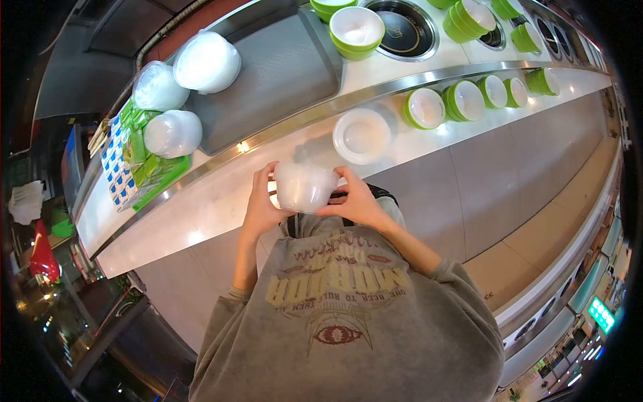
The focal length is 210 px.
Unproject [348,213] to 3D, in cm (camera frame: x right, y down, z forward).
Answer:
(5.0, 3.1, 39.8)

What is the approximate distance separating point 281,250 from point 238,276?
11.4 cm

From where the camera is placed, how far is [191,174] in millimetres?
644

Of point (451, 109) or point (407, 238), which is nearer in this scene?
point (407, 238)

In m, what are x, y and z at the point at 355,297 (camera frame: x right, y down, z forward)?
(0.048, 0.150, 0.280)

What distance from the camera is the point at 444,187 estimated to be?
4.992 ft

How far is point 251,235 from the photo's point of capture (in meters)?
0.382

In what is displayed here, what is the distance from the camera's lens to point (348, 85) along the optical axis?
0.417 metres

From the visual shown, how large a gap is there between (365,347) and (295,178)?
323mm

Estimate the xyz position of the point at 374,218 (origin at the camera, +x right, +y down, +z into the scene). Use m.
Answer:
(0.100, 0.041, 0.388)

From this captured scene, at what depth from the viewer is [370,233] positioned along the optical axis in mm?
428

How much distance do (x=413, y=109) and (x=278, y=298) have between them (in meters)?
0.562

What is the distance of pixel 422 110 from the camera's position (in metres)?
0.486

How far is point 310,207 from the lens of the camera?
414 millimetres

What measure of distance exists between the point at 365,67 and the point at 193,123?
420 mm

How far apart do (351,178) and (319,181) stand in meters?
0.065

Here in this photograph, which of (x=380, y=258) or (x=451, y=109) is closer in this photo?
(x=380, y=258)

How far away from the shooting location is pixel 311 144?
0.591 metres

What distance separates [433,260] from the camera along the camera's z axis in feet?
1.213

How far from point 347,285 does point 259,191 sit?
0.244m
